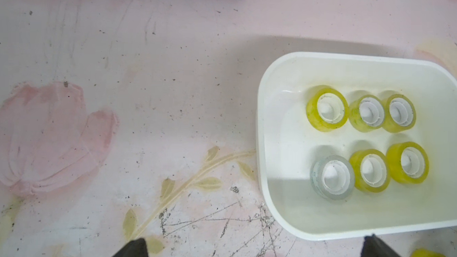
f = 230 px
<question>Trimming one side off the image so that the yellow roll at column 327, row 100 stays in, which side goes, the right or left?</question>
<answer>left</answer>
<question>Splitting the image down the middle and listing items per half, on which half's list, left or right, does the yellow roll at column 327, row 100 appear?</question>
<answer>right</answer>
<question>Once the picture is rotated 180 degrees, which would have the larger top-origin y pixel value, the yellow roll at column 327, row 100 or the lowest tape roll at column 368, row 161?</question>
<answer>the yellow roll</answer>
